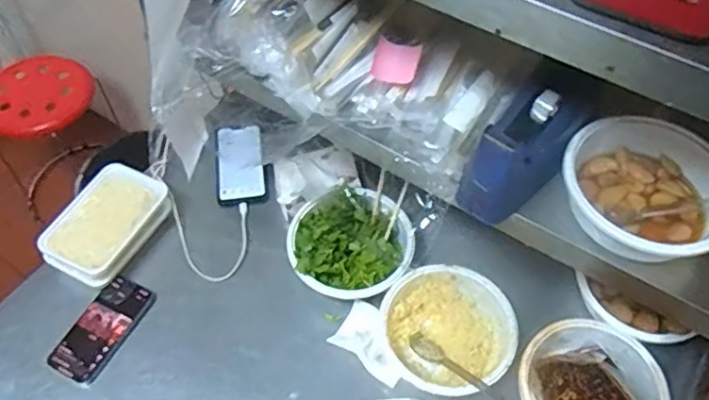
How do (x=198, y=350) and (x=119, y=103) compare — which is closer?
(x=198, y=350)

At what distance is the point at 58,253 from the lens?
86.7cm

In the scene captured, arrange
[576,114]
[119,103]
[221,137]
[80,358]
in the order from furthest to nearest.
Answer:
[119,103] → [221,137] → [80,358] → [576,114]

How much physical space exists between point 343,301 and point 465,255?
8.41 inches

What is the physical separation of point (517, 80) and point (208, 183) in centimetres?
52.6

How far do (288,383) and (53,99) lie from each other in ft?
4.130

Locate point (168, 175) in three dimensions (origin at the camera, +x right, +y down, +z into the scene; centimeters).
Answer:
(-29.9, -3.9, 100.6)

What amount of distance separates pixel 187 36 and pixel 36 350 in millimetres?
477

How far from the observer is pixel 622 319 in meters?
0.805

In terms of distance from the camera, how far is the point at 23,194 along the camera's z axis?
2.128 meters

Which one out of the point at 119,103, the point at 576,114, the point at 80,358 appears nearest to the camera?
the point at 576,114

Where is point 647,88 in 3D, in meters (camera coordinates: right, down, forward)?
(0.225, -0.086, 0.482)

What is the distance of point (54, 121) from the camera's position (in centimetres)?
167.2

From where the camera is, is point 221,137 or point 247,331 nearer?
point 247,331

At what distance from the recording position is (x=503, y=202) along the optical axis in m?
0.641

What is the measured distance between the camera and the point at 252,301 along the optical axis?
34.75 inches

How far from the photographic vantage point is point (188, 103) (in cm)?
83.1

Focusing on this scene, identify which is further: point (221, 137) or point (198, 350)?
point (221, 137)

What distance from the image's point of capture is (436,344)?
2.712 feet

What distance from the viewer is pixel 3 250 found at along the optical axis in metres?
2.154

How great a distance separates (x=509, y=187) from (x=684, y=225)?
19.2 centimetres

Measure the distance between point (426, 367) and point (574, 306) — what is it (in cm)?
26.7

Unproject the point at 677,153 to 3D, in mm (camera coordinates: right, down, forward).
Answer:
(364, -53, 706)
